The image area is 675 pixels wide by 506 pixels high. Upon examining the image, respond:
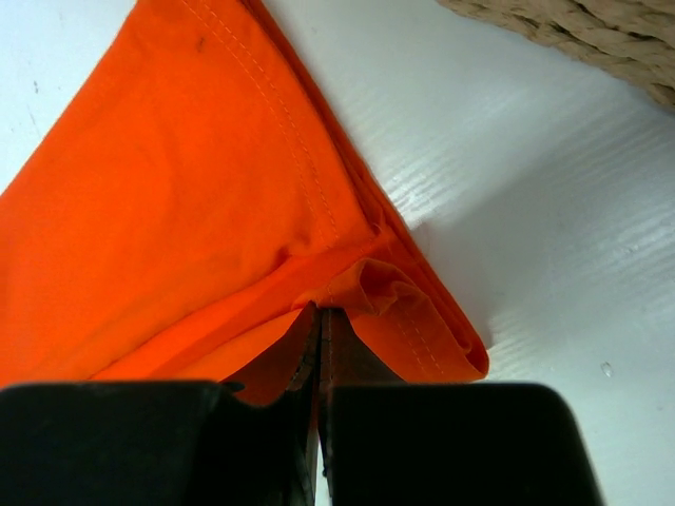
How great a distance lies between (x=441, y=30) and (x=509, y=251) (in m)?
0.083

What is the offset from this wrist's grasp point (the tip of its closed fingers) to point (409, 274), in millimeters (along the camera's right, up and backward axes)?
(33, 12, -15)

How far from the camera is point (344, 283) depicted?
14.7 cm

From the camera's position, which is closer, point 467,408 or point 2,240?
point 467,408

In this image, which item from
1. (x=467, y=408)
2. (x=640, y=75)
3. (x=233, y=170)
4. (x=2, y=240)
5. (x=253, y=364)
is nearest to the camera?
(x=467, y=408)

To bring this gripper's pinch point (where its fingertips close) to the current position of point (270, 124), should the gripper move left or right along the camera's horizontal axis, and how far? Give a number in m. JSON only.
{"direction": "left", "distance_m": 0.024}

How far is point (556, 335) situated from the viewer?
0.154 metres

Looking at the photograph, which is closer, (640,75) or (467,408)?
(467,408)

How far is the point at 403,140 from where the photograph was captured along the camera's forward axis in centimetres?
16.0

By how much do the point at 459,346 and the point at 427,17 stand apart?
121mm

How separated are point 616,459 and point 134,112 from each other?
0.841 feet

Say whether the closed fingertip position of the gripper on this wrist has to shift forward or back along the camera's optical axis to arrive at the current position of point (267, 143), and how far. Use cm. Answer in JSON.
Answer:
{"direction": "forward", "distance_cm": 2.7}

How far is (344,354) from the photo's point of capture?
0.307ft

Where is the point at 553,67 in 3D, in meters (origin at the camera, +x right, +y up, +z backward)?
(0.070, 0.062, -0.135)

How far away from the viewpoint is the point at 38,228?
0.252 metres

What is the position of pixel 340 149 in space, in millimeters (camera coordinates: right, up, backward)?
(0, 42, -165)

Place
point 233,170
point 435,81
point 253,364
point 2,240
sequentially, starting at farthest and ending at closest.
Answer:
point 2,240 > point 233,170 > point 435,81 > point 253,364

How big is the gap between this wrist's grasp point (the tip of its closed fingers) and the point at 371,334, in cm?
2.8

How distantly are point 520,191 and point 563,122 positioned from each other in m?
0.026

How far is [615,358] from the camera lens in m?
0.148

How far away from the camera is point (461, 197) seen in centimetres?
15.6

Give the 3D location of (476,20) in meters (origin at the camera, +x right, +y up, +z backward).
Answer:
(0.046, 0.080, -0.140)

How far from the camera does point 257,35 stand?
0.544 ft

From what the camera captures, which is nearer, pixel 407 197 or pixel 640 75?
pixel 640 75

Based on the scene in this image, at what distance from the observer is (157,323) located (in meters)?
0.224

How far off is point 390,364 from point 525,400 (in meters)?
0.139

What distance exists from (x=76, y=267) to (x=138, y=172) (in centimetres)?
8.3
